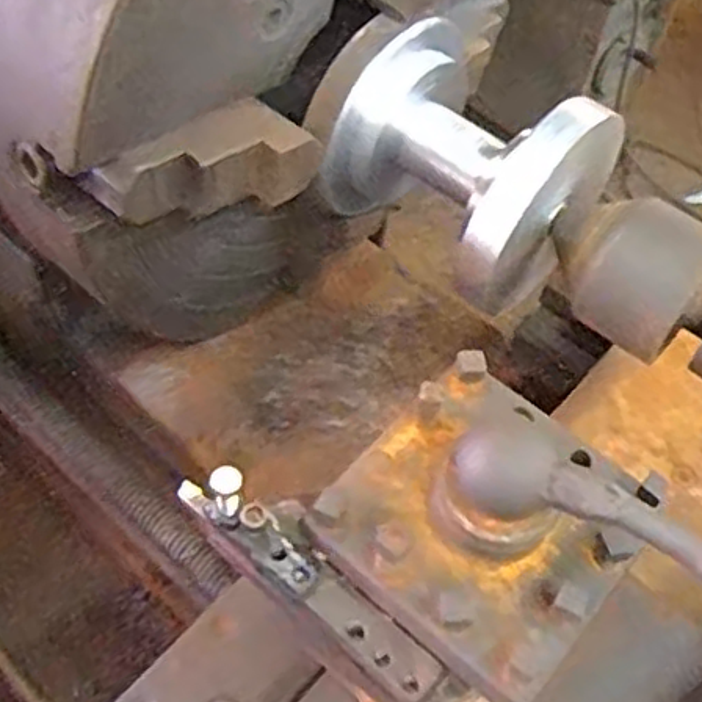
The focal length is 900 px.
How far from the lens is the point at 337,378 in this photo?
982 mm

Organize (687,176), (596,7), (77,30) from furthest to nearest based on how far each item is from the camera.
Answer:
(687,176), (596,7), (77,30)

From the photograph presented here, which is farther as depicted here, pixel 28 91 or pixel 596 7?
pixel 596 7

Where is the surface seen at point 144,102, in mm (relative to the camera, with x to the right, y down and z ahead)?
(-126, -152, 543)

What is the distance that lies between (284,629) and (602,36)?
1.515 metres

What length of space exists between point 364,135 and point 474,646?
0.356 metres

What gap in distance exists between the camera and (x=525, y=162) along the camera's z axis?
1.875 ft

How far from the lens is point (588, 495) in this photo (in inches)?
15.74

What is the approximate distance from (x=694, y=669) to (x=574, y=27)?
150.2 centimetres

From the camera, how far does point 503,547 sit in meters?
0.428

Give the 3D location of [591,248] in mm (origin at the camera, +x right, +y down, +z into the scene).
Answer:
(156, -67, 583)

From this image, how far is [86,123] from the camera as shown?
52.5cm

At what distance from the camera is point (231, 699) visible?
61.9 centimetres

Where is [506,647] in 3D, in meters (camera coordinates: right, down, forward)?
(0.070, 0.133, 0.417)

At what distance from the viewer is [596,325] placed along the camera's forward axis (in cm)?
59.2

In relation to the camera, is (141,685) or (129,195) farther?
(141,685)

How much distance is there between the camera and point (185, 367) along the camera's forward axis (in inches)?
37.82

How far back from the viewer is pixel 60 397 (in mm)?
1103

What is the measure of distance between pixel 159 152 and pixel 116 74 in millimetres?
63

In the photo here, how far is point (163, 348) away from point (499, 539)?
23.83 inches

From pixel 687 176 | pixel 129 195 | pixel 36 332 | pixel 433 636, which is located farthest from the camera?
pixel 687 176

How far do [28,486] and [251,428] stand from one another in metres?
0.413

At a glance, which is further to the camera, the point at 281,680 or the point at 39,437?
the point at 39,437
